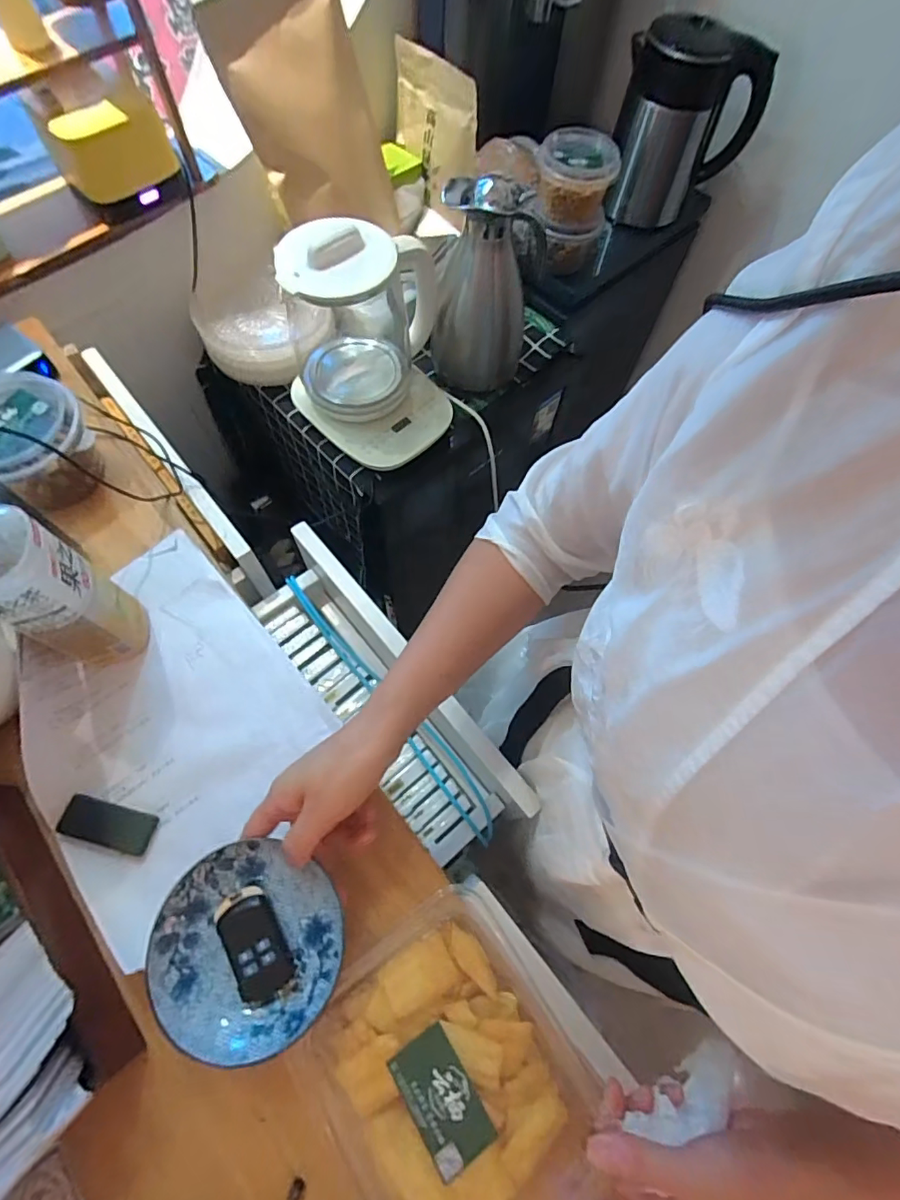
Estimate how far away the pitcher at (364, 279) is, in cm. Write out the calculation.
Opposite edges: (274, 249), (436, 307)
Real size ≈ 21.8 cm
Apparent size = √((436 - 274)² + (307 - 249)²) = 172 px
Focal length ≈ 520 px
Distance from the camera = focal length × real size / apparent size = 520 × 21.8 / 172 = 65.9 cm
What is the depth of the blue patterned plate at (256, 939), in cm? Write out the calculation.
Opposite edges: (245, 839), (245, 1067)
Real size ≈ 14.8 cm
Apparent size = 1067 - 839 = 228 px
Distance from the camera = focal length × real size / apparent size = 520 × 14.8 / 228 = 33.8 cm
